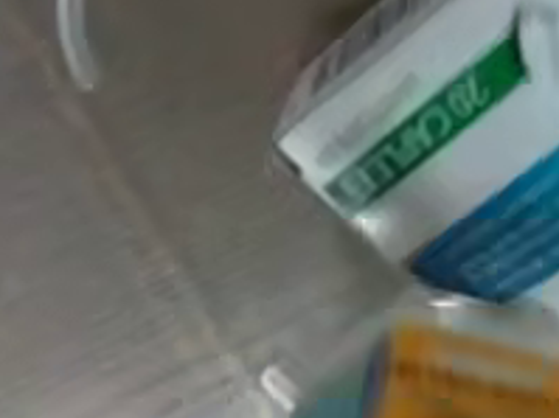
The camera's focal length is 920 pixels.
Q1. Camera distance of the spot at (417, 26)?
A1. 10.6 centimetres

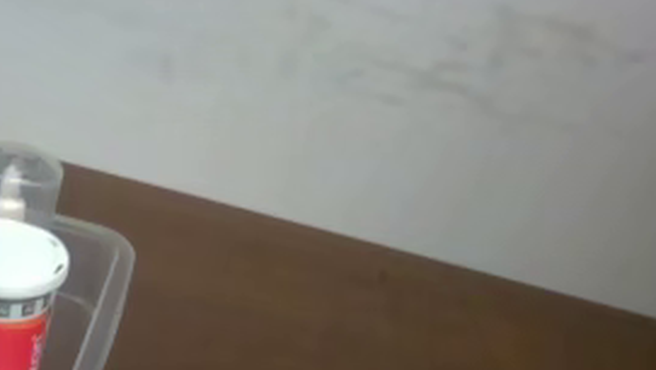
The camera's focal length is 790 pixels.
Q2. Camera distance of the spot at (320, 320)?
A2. 50.7 centimetres

